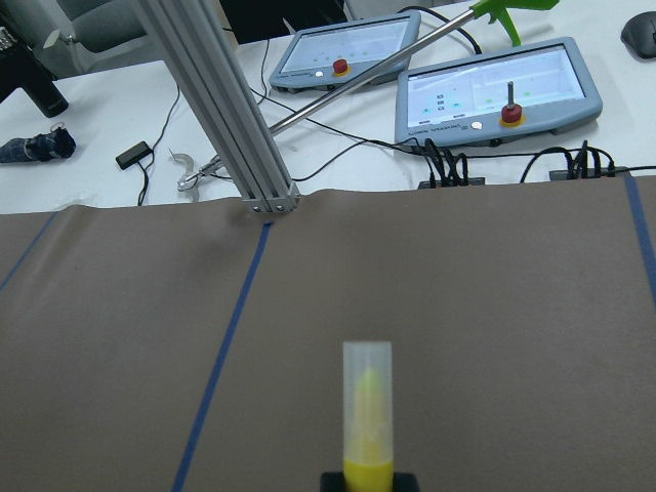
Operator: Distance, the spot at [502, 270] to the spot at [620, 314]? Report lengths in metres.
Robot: 0.104
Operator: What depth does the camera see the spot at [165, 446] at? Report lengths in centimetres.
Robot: 44.0
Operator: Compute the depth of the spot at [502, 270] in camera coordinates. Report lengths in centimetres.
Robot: 45.9
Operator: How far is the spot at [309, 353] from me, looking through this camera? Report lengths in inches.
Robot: 18.2
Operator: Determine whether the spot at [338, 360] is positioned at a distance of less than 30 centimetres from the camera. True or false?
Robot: False.
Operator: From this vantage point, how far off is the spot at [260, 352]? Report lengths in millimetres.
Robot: 478
